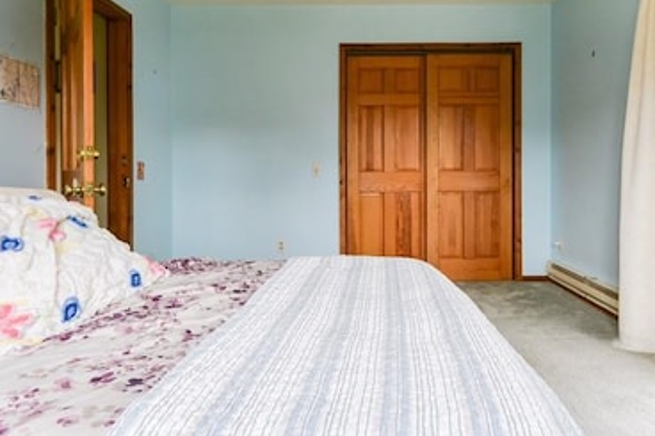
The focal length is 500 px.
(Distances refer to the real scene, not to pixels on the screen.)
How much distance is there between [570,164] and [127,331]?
3.69 m

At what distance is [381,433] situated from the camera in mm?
644

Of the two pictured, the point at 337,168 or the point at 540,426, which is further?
the point at 337,168

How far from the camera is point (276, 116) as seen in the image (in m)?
4.58

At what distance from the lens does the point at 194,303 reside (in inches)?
56.7

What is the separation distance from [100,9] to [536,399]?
3.82 meters

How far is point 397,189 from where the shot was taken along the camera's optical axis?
14.8ft

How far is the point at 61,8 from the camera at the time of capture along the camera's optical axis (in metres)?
2.77

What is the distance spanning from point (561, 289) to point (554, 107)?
160 centimetres

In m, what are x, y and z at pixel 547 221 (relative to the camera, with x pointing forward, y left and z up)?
(4.33, -2.01, -0.03)

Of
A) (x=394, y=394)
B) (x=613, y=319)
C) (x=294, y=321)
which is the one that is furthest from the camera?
(x=613, y=319)

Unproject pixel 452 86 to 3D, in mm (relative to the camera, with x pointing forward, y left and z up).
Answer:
(4416, -1147, 1186)

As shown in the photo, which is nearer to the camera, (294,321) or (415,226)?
(294,321)

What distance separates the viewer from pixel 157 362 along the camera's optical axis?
1.00m

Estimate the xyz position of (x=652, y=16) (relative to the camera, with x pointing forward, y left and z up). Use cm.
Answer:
(245, -172, 107)

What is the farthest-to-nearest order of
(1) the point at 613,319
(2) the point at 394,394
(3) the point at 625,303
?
1. (1) the point at 613,319
2. (3) the point at 625,303
3. (2) the point at 394,394

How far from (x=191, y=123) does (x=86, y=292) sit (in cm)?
351

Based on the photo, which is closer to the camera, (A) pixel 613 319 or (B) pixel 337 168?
(A) pixel 613 319

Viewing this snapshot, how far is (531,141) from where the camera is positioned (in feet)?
14.2

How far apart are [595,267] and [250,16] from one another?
3543mm

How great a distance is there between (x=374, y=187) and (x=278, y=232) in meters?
0.95

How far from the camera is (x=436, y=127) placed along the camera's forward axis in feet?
14.5

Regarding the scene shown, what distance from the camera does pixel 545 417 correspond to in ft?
2.16
